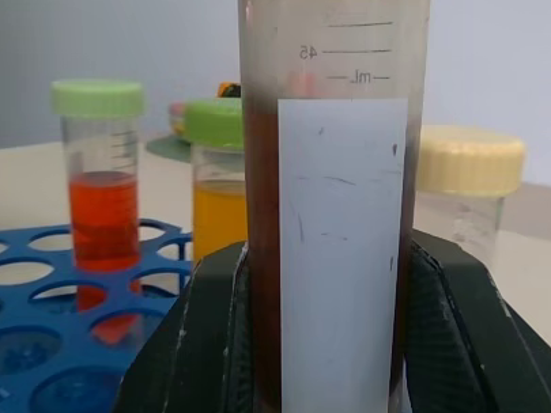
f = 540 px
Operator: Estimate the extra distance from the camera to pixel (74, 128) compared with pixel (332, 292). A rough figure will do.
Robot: About 13cm.
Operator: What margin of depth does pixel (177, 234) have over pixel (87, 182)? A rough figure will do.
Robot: Roughly 5cm.
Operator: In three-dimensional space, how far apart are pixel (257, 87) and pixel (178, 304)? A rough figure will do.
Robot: Approximately 3cm.
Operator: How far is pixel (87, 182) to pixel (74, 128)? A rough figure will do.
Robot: 2cm or so.
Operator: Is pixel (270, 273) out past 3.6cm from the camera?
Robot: Yep
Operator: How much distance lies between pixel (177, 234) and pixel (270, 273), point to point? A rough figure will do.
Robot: Around 19cm.
